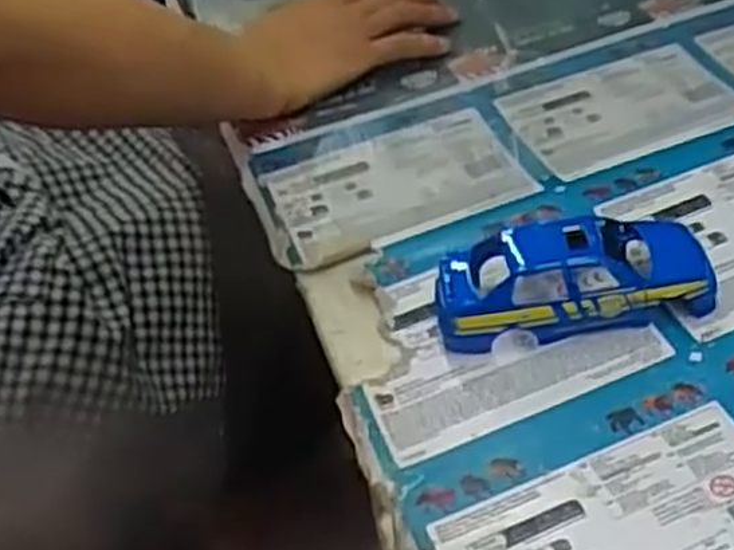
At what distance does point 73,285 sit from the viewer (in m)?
0.832

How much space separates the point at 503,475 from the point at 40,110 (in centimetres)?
26.4

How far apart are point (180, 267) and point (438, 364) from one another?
471 mm

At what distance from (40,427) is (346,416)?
1.279 ft

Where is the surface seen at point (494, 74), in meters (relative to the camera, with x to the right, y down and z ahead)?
(0.087, -0.132, 0.662)

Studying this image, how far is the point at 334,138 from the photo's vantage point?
63.7 cm

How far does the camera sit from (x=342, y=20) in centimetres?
70.1

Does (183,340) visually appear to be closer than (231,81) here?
No

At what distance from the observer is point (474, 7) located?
29.36 inches

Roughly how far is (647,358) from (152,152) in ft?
2.119

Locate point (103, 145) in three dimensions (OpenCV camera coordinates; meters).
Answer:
(-0.229, -0.118, 0.994)

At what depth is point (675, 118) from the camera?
584 mm

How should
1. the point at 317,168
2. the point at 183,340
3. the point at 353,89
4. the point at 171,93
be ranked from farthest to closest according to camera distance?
the point at 183,340 → the point at 353,89 → the point at 317,168 → the point at 171,93

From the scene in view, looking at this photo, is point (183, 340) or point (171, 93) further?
point (183, 340)

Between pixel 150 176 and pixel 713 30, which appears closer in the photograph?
pixel 713 30

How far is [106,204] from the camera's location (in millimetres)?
928

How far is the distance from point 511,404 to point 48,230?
1.757 ft

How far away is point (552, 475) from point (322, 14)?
0.407 metres

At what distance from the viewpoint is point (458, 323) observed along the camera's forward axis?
1.496 feet

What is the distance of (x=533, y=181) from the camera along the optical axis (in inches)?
21.69

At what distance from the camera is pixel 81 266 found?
2.773 feet

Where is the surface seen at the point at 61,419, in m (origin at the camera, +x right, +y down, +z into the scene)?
(-0.211, 0.104, 0.791)

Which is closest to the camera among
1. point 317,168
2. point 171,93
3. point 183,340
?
point 171,93
